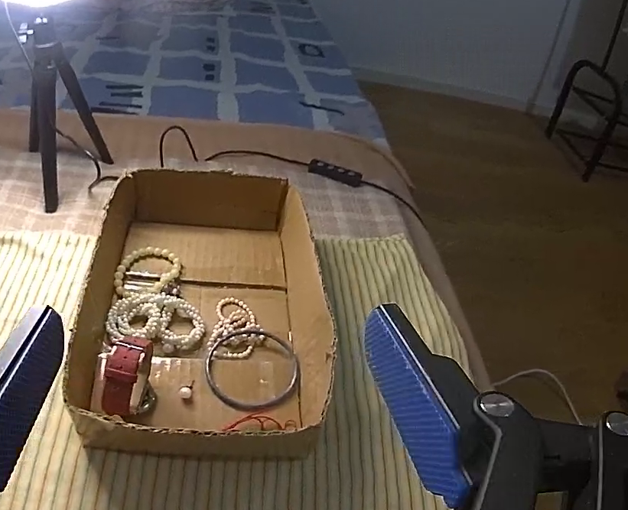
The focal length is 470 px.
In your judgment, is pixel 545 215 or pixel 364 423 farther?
pixel 545 215

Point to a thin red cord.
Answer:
(263, 420)

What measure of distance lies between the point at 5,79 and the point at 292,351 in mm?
675

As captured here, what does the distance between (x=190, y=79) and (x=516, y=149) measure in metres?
1.306

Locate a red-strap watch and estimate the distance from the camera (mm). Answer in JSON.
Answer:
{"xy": [127, 369], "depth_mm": 272}

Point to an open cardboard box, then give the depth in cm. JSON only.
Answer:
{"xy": [305, 243], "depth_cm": 40.8}

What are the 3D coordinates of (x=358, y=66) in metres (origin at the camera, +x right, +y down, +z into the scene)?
(0.194, -0.722, 1.739)

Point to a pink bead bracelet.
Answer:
[236,316]

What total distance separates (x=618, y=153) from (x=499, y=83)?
671 mm

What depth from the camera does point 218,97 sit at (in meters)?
0.736

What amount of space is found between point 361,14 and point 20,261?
1584 mm

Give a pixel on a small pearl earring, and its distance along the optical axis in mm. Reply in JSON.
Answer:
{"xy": [184, 392], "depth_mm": 324}

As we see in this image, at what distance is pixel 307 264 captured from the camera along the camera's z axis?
398 millimetres

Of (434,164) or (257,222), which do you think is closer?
(257,222)

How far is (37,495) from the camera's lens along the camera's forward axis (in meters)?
0.244

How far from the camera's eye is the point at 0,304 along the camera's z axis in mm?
339

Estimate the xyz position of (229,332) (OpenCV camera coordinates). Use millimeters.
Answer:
(-66, 63, 376)

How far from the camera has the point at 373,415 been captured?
0.360 meters

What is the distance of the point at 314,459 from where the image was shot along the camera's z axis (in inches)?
12.67

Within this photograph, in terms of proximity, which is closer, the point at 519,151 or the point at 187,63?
the point at 187,63

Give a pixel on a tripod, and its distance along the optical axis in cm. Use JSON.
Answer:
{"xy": [49, 105], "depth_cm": 40.6}

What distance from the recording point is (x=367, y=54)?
170.9 centimetres

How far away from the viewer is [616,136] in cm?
191.0
